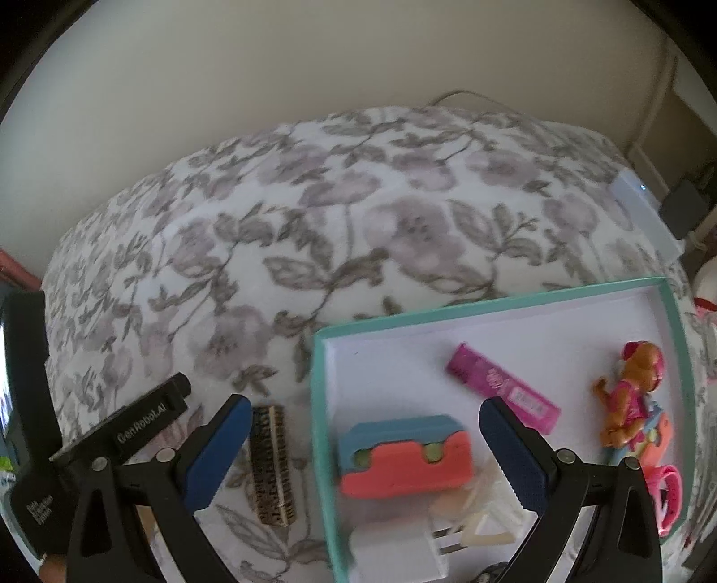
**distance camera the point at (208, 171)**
280mm.

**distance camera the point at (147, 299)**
220mm.

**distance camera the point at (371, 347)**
171mm.

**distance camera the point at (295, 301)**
193mm.

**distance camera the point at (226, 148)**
293mm.

